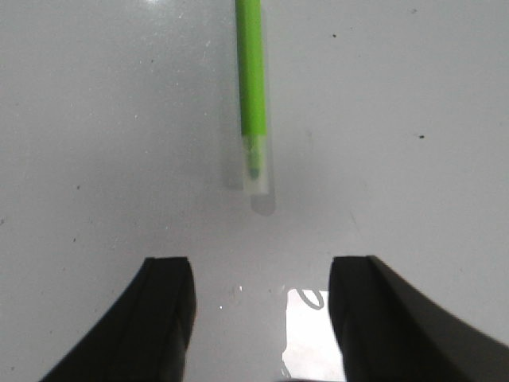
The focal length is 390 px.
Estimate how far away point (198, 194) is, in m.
0.251
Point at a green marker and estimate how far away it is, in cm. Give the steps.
Position in the image: (258, 129)
Edges: (240, 97), (264, 96)
Size in the image = sqrt((264 - 240)^2 + (97 - 96)^2) = 24 px
Actual size: about 1.6 cm
Depth = focal length * actual size / size in the image = 390 * 1.6 / 24 = 26.0 cm
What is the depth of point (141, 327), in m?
0.083
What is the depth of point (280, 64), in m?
0.258
